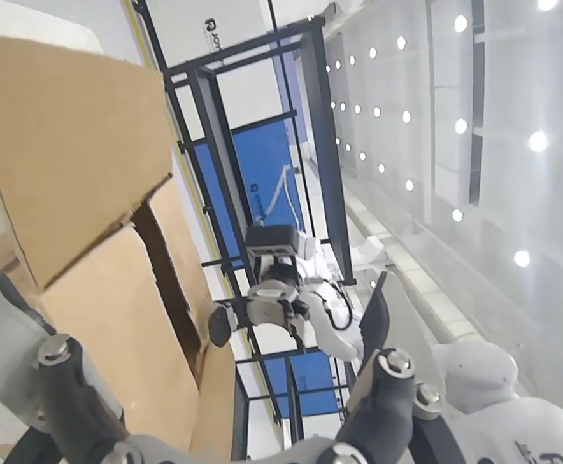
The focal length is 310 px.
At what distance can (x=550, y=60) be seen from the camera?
3724 mm

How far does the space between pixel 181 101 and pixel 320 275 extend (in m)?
2.834

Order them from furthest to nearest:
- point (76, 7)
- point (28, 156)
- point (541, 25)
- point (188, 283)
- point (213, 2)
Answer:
point (541, 25), point (213, 2), point (76, 7), point (188, 283), point (28, 156)

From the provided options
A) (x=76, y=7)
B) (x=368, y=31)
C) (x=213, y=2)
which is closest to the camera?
(x=76, y=7)

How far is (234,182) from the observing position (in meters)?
1.137

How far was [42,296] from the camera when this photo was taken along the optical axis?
12.7cm

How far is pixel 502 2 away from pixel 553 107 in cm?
137.8

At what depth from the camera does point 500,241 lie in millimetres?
4977

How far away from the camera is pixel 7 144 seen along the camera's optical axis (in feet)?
0.375

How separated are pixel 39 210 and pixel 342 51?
6945 millimetres

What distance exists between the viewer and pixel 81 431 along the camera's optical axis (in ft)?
0.188

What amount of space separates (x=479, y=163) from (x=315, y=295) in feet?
17.872

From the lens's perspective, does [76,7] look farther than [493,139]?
No

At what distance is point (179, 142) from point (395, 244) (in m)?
4.795

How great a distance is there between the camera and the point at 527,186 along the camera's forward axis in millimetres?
4417

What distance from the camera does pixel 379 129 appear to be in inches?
255.56

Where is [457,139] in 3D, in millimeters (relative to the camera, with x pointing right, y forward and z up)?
(2612, 5048, 1377)

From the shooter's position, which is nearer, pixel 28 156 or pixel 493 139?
pixel 28 156

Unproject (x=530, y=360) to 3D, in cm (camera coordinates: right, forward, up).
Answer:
(359.6, 458.7, -184.2)

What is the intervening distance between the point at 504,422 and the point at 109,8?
2.994 meters

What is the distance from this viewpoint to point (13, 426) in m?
0.175

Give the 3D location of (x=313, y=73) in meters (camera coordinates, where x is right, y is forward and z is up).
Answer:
(0.086, 0.891, 0.432)

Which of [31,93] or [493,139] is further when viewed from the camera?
[493,139]
